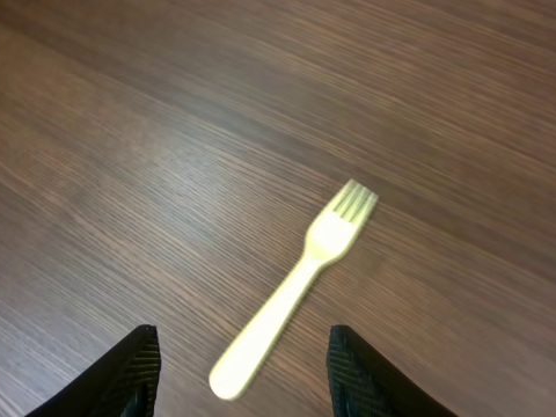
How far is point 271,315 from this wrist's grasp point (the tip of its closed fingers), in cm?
15.2

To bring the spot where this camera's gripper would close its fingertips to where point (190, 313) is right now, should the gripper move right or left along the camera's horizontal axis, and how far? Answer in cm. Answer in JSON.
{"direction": "left", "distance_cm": 5.1}

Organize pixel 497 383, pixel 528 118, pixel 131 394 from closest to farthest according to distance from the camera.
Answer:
1. pixel 131 394
2. pixel 497 383
3. pixel 528 118

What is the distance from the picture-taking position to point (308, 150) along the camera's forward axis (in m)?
0.267

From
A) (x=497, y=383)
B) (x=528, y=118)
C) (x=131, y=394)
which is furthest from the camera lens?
(x=528, y=118)

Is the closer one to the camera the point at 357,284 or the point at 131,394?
the point at 131,394

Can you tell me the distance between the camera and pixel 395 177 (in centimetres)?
26.0

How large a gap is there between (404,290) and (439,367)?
1.97 inches

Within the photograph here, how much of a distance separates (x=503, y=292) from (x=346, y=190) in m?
0.114

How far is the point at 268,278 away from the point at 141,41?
0.211m

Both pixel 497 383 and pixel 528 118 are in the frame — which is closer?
pixel 497 383

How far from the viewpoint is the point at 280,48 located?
282 millimetres

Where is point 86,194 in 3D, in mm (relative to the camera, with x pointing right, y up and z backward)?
(-144, 11, -270)

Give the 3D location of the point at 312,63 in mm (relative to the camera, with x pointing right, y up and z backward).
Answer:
(25, 107, -279)

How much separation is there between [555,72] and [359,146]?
0.457ft

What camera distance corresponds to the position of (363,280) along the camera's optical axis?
249 mm

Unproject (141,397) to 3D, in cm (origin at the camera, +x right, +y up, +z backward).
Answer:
(-3.0, -4.1, -7.9)

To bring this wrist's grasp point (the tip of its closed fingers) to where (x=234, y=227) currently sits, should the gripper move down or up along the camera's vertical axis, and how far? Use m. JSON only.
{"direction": "up", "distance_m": 0.021}

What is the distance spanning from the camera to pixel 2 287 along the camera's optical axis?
10.27 inches

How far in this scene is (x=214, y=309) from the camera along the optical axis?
0.251 metres

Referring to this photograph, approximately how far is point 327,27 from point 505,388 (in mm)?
267

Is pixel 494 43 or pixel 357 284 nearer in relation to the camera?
pixel 357 284

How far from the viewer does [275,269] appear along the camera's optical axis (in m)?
0.253

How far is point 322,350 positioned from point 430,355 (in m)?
0.066

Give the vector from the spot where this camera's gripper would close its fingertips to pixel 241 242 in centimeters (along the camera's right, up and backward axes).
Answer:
(-1.7, 1.1, -16.3)

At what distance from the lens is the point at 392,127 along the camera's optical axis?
26.7 centimetres

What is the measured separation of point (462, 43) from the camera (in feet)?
0.902
